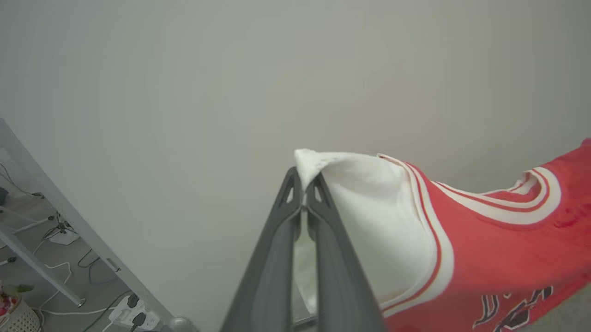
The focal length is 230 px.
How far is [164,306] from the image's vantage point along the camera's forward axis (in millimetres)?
368

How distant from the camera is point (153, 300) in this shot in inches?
14.04

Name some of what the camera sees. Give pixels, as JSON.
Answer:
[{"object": "wall", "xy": [231, 69]}, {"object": "garment", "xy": [489, 263]}]

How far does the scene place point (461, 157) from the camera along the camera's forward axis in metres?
0.47

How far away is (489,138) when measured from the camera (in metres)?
0.47

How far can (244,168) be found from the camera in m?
0.41

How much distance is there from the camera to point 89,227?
0.27 metres

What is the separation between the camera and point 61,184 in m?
0.24

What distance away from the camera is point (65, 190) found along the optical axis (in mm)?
242
